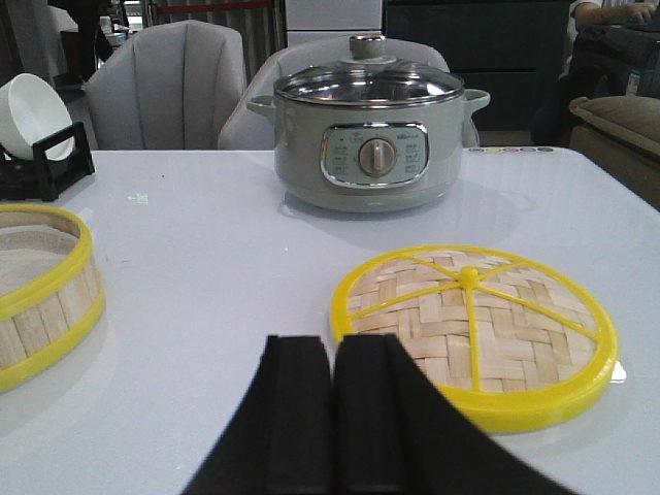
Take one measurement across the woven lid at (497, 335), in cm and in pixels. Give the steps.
Actual size: about 21.4 cm
Edge pixels: (374, 259), (597, 398)
Apparent size = sqrt((597 - 374)^2 + (398 - 259)^2) = 263 px
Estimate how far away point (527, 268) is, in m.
0.454
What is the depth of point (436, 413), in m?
0.081
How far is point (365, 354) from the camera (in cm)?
10.5
